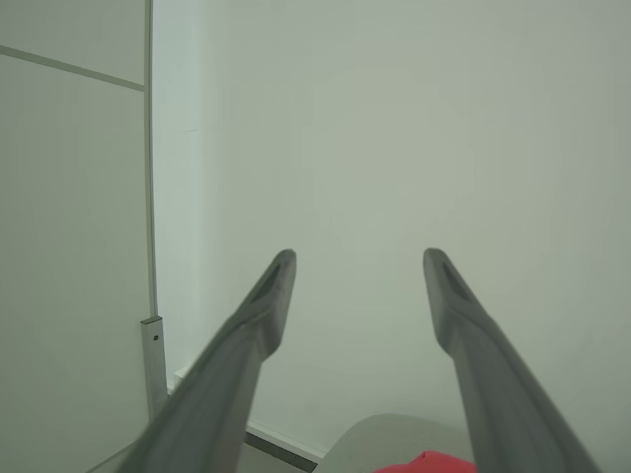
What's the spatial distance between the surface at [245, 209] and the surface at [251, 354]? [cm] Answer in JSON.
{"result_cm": 75.7}

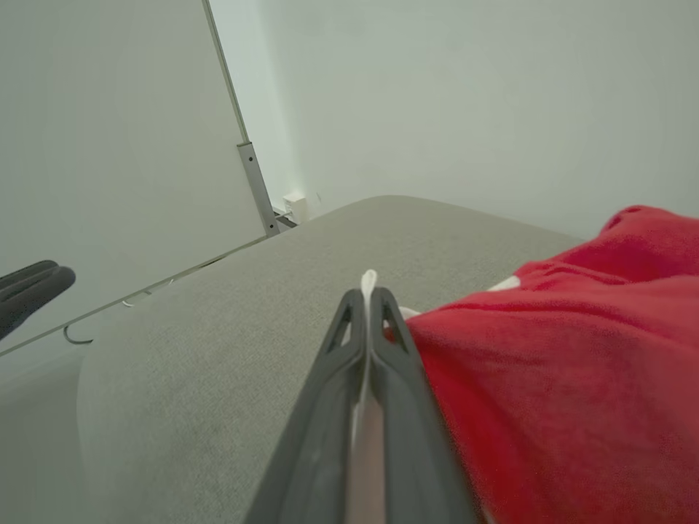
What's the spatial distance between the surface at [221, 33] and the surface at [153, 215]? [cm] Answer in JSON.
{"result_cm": 50.1}

